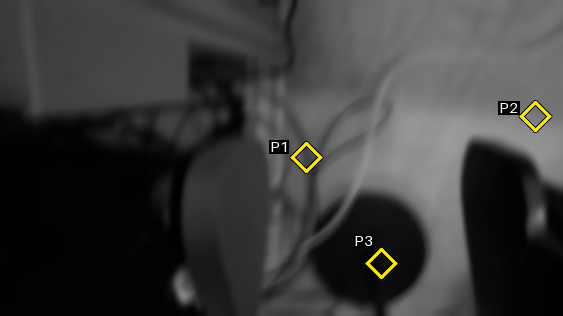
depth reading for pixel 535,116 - 79.4 cm
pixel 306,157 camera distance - 87.1 cm
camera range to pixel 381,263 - 86.5 cm
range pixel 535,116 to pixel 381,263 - 40.1 cm
